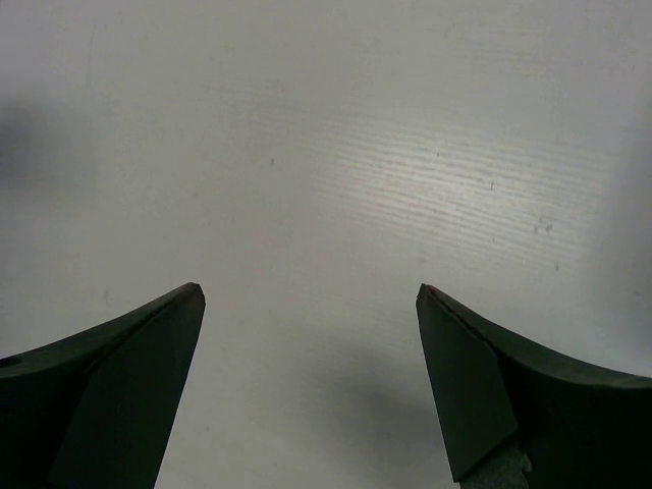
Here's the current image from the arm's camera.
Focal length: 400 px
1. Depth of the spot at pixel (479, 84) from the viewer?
Close to 9.7in.
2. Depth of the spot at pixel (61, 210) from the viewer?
Close to 14.3in.
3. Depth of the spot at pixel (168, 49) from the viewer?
Close to 12.9in.
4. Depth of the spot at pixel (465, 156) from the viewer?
Close to 9.7in.
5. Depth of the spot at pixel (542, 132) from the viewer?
Close to 9.2in.
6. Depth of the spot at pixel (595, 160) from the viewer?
Close to 8.8in.
